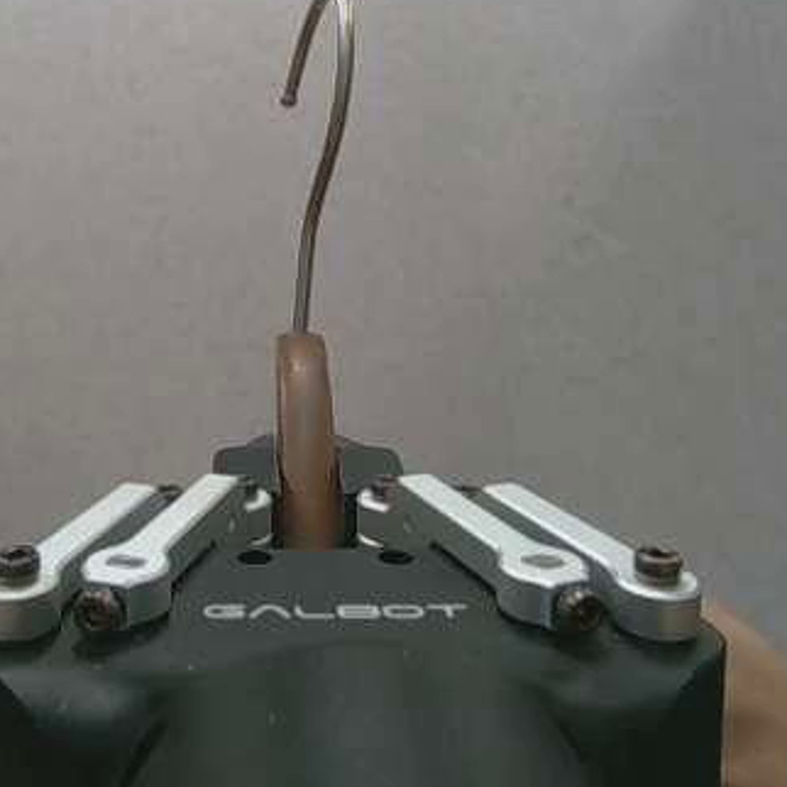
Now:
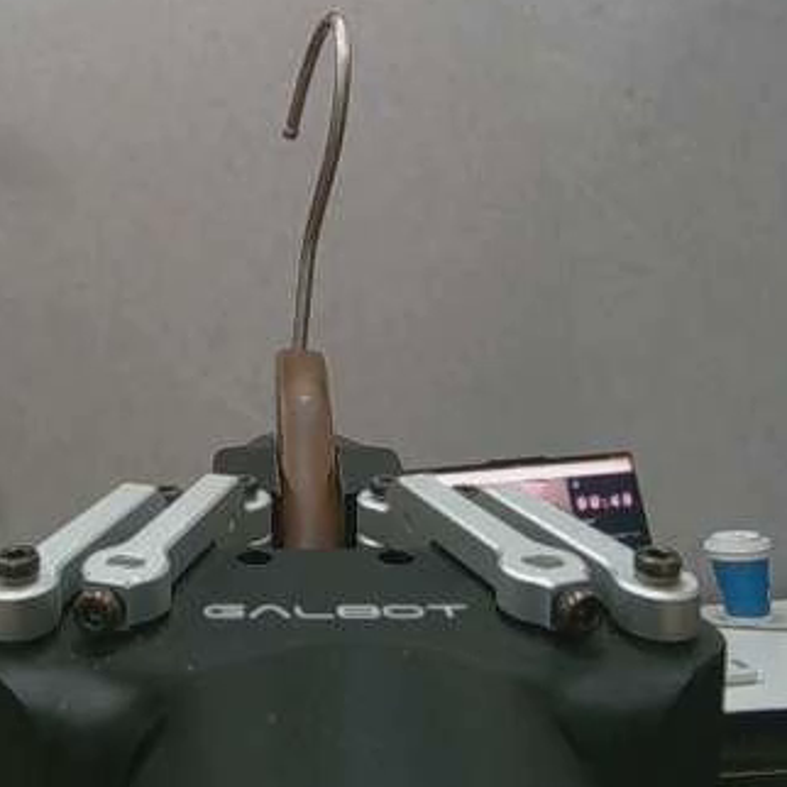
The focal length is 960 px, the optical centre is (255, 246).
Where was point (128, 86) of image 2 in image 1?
[56, 181]
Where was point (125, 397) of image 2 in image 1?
[39, 512]
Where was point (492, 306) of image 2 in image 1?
[433, 417]
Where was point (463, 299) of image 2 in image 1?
[402, 409]
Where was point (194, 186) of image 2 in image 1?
[122, 286]
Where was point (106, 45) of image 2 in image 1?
[35, 138]
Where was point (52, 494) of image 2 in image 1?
out of view
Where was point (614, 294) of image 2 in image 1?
[558, 406]
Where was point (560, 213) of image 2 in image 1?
[502, 321]
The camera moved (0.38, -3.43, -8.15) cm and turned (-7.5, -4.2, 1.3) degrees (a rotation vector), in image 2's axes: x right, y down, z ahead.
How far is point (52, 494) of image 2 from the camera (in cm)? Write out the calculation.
Same point in image 1: out of view, so can't triangulate
Depth by eye ~ 165.0 cm
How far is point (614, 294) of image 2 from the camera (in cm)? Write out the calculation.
Same point in image 1: (558, 406)
Lens distortion: small
Without the rotation = (558, 406) rotated by (7.5, 4.2, -1.3) degrees = (635, 274)
Disparity in x = 635 - 614 = 21 px
Pixels from centre = 635 - 255 = 380 px
Depth = (focal length * move right - pixels from centre * move ahead) / disparity = (960 * 0.38 - 380 * (-8.15)) / 21 = (364.8 - (-3097)) / 21 = 3461.8 / 21 = 164.8 cm
